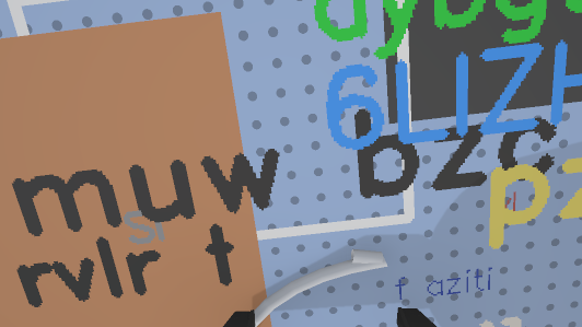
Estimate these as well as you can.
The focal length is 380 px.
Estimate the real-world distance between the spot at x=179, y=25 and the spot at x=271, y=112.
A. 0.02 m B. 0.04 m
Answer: B
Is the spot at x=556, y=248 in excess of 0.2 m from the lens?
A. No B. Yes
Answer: A
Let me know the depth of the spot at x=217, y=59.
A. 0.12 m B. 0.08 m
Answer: A
